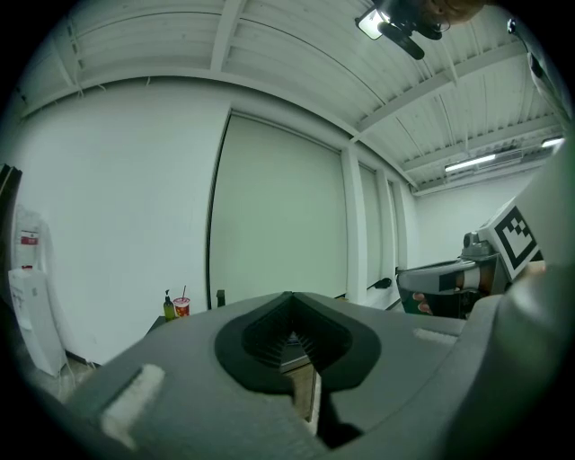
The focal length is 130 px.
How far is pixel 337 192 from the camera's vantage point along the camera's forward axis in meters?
1.559

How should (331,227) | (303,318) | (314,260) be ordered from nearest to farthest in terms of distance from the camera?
(303,318)
(314,260)
(331,227)

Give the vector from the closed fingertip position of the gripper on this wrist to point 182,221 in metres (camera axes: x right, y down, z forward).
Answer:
(-0.662, -0.089, 0.613)

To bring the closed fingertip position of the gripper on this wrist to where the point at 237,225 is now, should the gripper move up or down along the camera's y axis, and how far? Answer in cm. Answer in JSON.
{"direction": "up", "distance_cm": 6.2}

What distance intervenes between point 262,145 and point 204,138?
21.42 inches

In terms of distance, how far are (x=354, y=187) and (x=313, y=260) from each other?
103.1cm

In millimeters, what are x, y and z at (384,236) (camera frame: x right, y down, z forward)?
(1605, 161, 1958)

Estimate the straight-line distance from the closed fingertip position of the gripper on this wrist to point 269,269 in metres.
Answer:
1.029

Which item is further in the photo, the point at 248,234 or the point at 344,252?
the point at 344,252

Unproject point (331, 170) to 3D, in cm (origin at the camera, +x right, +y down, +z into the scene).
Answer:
(54.3, -70.7, 156.0)

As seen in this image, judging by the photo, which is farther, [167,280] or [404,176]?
[404,176]

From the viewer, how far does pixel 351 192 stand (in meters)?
1.556

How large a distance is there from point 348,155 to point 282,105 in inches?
40.88

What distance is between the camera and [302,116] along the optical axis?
4.072 feet

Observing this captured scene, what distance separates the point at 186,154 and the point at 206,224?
525 millimetres

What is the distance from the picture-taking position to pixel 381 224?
201.1cm

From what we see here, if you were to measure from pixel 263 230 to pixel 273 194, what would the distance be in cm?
33.4

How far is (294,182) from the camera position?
1.286m

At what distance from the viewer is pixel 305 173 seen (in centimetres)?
136.3

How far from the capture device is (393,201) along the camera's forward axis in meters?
2.404

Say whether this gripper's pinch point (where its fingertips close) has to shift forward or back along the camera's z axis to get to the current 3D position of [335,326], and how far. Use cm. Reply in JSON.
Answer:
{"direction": "back", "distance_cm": 4.8}

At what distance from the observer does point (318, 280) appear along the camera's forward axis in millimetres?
1297

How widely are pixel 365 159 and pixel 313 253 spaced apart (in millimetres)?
1773

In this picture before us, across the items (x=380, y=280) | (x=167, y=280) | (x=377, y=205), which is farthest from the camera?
(x=377, y=205)

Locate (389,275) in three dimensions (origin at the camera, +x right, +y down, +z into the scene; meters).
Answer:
(1.644, 0.780, 1.801)

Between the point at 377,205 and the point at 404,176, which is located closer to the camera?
the point at 377,205

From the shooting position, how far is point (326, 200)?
1457mm
